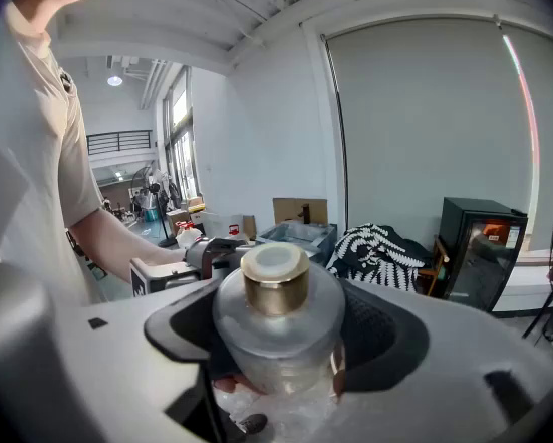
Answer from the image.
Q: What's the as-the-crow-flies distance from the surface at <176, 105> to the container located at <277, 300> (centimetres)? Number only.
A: 583.5
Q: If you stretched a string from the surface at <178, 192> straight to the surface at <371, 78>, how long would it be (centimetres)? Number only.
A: 554.7
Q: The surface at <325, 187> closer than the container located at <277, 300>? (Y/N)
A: N
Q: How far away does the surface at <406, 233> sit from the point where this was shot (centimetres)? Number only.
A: 109.5
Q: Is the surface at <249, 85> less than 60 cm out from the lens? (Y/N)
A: N
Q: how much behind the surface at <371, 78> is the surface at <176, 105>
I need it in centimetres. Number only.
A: 260.2
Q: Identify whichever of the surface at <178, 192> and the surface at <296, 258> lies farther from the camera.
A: surface at <178, 192>
